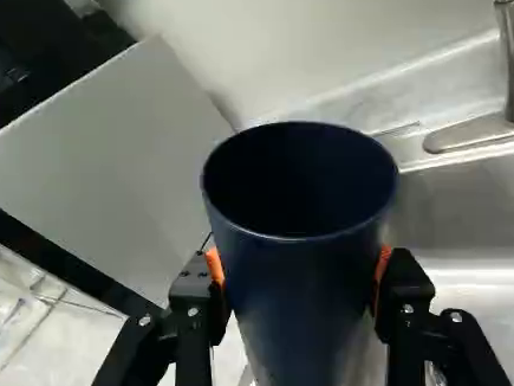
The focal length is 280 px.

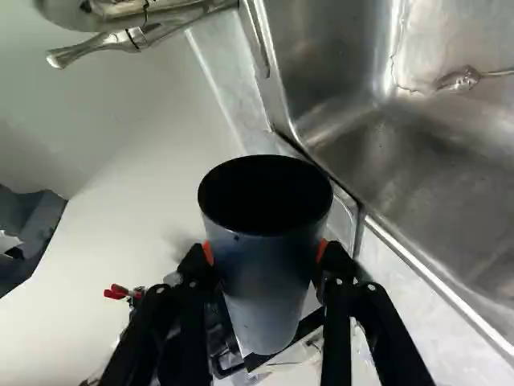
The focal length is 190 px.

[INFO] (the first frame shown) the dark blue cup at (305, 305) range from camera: 4.4 inches
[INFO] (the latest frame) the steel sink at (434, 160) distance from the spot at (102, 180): 26.0 inches
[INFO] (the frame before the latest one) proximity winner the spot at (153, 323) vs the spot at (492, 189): The spot at (153, 323)
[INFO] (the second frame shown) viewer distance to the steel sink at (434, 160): 11.0 inches
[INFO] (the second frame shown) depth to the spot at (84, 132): 15.0 inches
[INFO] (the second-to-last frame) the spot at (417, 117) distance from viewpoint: 17.1 inches
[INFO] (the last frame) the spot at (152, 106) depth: 15.8 inches
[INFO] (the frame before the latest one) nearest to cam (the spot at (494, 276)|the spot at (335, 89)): The spot at (494, 276)
